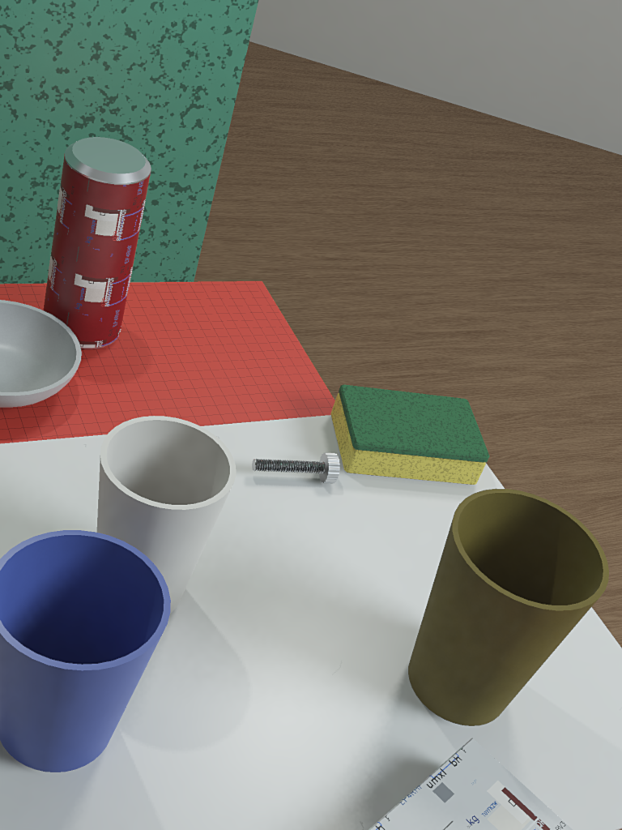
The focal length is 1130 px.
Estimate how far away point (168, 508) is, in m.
0.531
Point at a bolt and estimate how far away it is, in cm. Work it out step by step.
Pixel: (321, 467)
Edges: (252, 467), (338, 467)
Span in pixels = 338 - 252 = 86 px
Physical span: about 5.5 cm
Distance = focal length * physical span / span in pixels = 1130 * 5.5 / 86 = 72.3 cm
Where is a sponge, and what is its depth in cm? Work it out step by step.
Pixel: (408, 435)
Edges: (334, 427), (483, 441)
Span in pixels = sqrt((483 - 334)^2 + (441 - 427)^2) = 150 px
Physical span: about 9.9 cm
Distance = focal length * physical span / span in pixels = 1130 * 9.9 / 150 = 74.6 cm
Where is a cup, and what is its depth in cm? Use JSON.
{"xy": [491, 623], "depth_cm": 53.9}
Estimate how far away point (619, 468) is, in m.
2.032
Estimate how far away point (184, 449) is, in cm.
58.8
